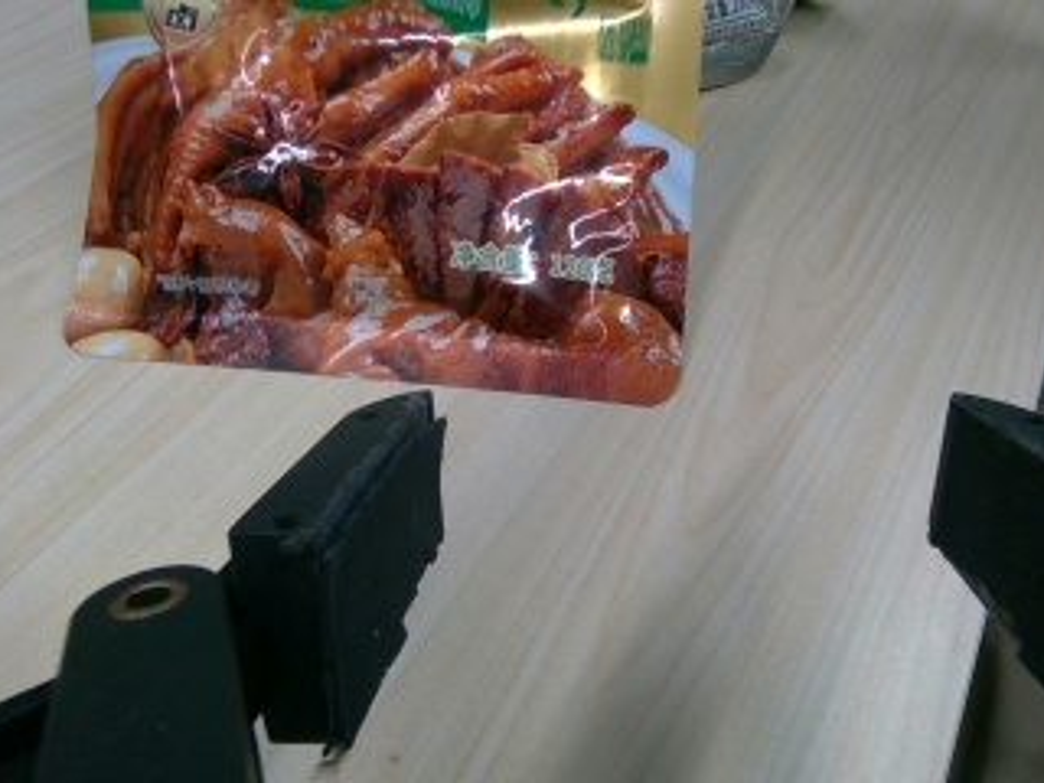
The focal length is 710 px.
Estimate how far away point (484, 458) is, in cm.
17.2
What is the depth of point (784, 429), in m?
0.183
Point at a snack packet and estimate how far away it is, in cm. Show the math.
Position in the image: (393, 190)
Opposite edges: (97, 162), (689, 205)
Span in pixels = √((689 − 97)² + (205 − 162)²) = 594 px
Real span ≈ 16.0 cm
Depth = focal length × real span ÷ span in pixels = 710 × 16.0 ÷ 594 = 19.1 cm
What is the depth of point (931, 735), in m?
0.143
